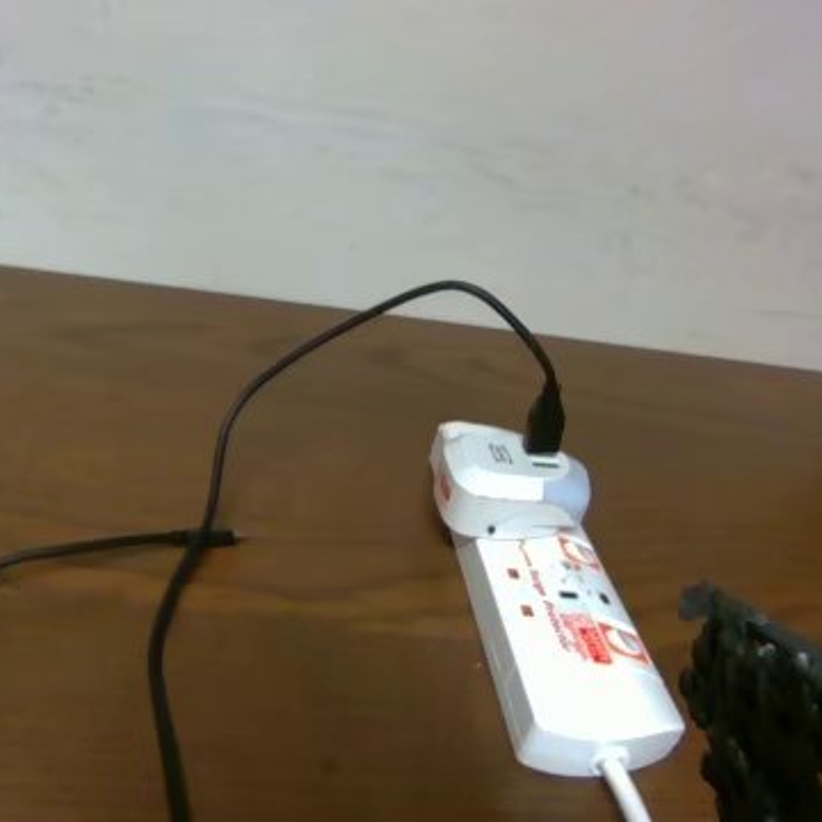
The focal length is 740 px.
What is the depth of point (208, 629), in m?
0.307
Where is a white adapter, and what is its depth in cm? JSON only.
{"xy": [594, 722], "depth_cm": 26.1}
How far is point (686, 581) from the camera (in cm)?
37.0
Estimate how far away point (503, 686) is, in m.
0.291
